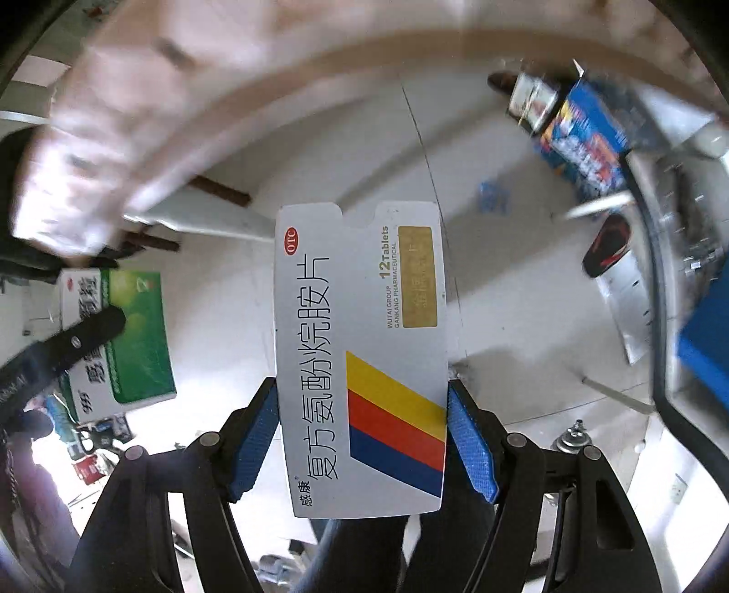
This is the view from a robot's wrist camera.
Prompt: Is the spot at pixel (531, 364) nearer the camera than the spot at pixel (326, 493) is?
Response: No.

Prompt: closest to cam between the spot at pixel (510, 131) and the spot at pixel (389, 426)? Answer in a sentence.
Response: Weighing the spot at pixel (510, 131) against the spot at pixel (389, 426) for camera distance, the nearer is the spot at pixel (389, 426).

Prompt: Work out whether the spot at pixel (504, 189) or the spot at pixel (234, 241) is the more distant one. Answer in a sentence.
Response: Comparing the spot at pixel (504, 189) with the spot at pixel (234, 241), the object at greater depth is the spot at pixel (234, 241).

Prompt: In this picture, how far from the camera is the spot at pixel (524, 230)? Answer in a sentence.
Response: The z-distance from the camera to the spot at pixel (524, 230) is 0.637 m.

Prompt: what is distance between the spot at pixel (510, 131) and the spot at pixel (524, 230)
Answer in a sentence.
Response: The actual distance between the spot at pixel (510, 131) and the spot at pixel (524, 230) is close to 0.306 m.

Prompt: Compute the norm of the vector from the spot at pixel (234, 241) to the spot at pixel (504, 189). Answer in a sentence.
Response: Measured point to point, the spot at pixel (234, 241) and the spot at pixel (504, 189) are 0.827 m apart.

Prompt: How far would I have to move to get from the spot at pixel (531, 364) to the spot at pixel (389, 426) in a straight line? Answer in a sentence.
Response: The straight-line distance between the spot at pixel (531, 364) and the spot at pixel (389, 426) is 0.702 m.

